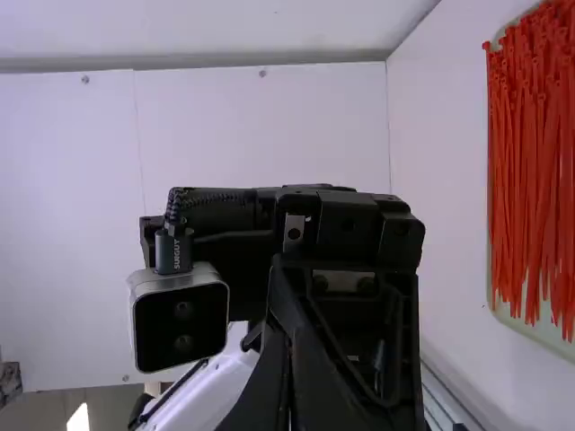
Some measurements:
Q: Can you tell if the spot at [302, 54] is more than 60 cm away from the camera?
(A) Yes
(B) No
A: (A) Yes
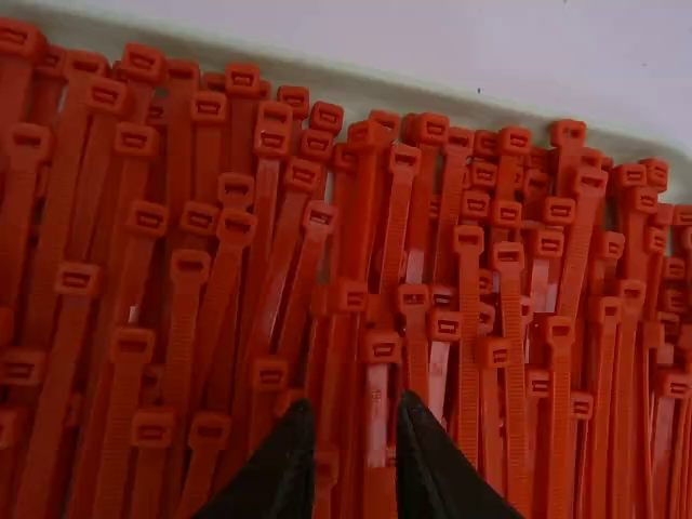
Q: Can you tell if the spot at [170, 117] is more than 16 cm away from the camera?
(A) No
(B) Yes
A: (A) No
